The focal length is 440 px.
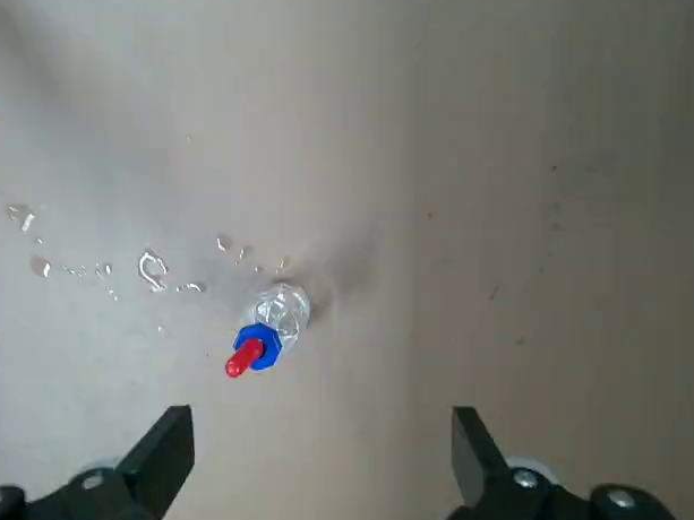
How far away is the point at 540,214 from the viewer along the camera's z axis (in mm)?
407

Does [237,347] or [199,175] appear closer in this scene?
[237,347]

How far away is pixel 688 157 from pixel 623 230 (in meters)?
0.083

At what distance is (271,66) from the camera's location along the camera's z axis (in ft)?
1.303

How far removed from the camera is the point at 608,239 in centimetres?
40.7

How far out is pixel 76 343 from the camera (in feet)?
1.504

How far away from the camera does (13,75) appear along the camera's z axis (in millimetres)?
414

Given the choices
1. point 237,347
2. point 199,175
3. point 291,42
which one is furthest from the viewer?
point 199,175

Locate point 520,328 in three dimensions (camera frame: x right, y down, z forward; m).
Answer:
(0.170, 0.067, 0.428)

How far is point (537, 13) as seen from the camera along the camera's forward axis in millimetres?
377

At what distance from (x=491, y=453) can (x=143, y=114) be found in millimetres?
424

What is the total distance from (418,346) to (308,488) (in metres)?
0.200

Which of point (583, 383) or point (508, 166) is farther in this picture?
point (583, 383)

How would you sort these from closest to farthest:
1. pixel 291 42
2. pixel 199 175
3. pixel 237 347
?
pixel 237 347
pixel 291 42
pixel 199 175

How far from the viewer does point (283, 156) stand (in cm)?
41.1

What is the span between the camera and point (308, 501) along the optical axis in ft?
1.560

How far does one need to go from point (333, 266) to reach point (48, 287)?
296mm

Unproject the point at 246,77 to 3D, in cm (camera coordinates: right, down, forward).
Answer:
(-9.2, -16.8, 40.0)

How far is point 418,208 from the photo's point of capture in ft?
1.353

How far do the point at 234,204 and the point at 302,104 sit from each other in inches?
4.47

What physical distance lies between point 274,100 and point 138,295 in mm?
238

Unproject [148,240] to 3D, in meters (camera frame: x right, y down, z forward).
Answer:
(-0.196, -0.020, 0.434)

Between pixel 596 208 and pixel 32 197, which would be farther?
pixel 32 197
